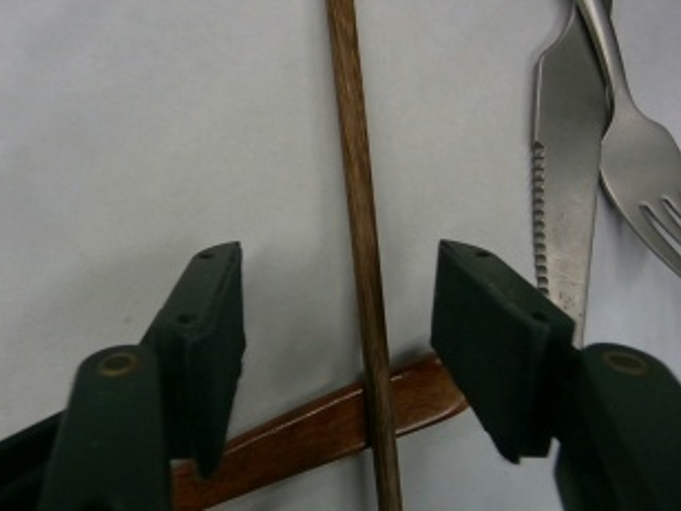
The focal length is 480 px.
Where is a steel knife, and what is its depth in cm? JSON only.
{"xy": [571, 111], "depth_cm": 13.4}
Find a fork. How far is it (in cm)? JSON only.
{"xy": [659, 195], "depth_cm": 13.2}
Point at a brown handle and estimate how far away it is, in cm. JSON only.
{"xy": [315, 434], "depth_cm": 11.2}
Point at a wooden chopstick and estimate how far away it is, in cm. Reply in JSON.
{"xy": [341, 9], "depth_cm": 12.8}
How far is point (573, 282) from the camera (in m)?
0.130
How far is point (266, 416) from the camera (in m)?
0.117
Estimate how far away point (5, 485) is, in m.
0.060
